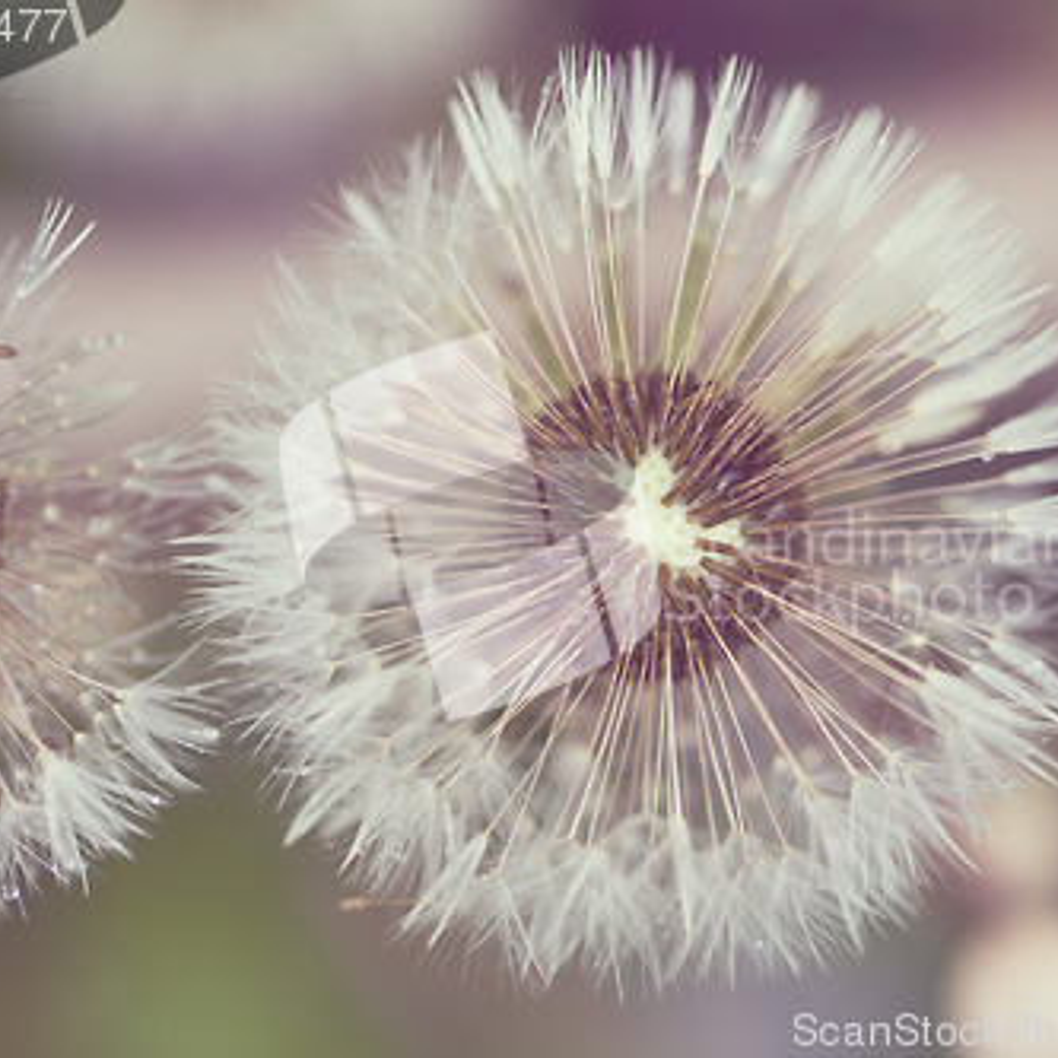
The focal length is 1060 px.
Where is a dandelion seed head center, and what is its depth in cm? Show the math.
Pixel: (691, 503)
Endpoints: (633, 376), (748, 640)
Size in pixels = √((748 − 633)² + (640 − 376)²) = 288 px
Physical size ≈ 1.2 cm
Depth = focal length × physical size ÷ size in pixels = 1060 × 1.2 ÷ 288 = 4.4 cm
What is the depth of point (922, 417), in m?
0.042
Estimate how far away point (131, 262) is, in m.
0.050
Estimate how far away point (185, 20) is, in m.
0.050
